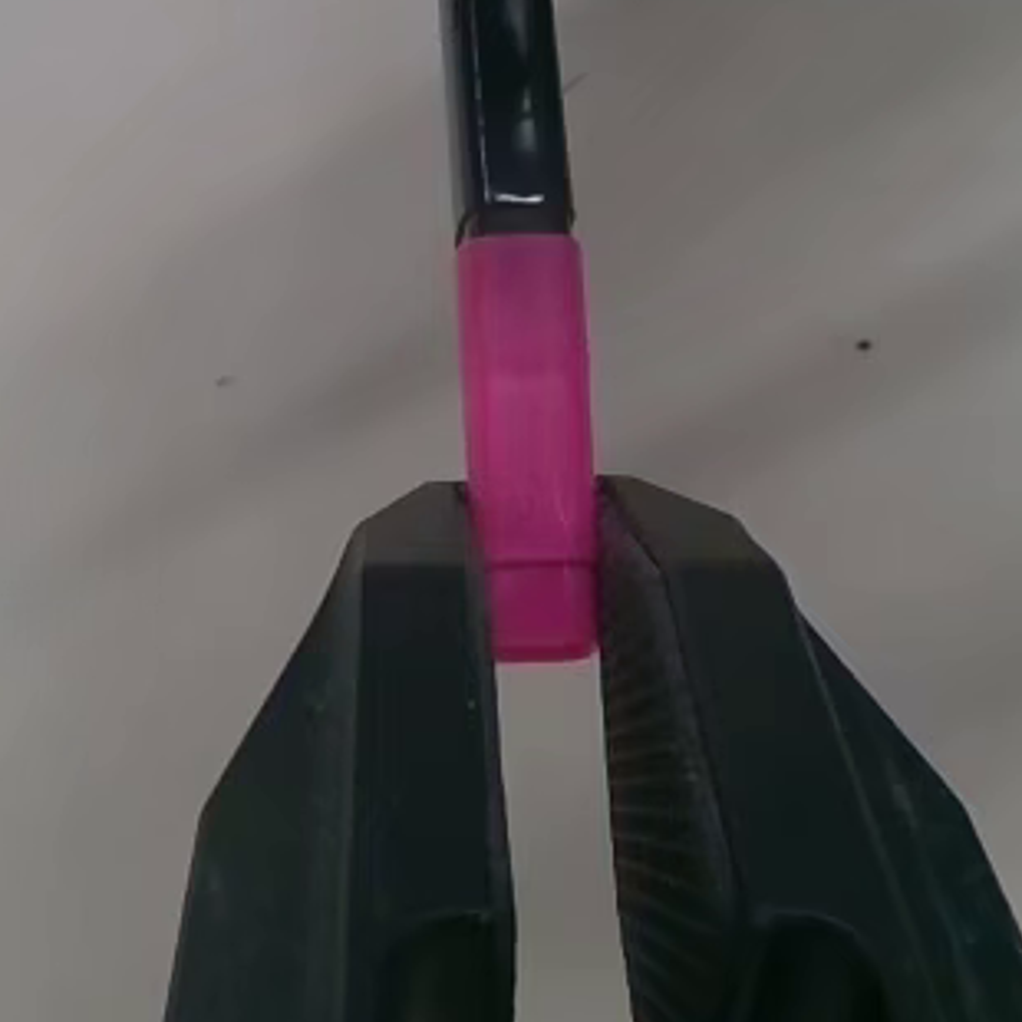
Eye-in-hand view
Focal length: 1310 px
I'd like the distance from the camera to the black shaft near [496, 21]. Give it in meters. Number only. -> 0.109
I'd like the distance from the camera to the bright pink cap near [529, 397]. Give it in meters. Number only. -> 0.099
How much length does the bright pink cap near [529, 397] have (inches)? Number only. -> 1.3
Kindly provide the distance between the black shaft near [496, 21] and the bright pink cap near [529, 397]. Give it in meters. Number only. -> 0.033
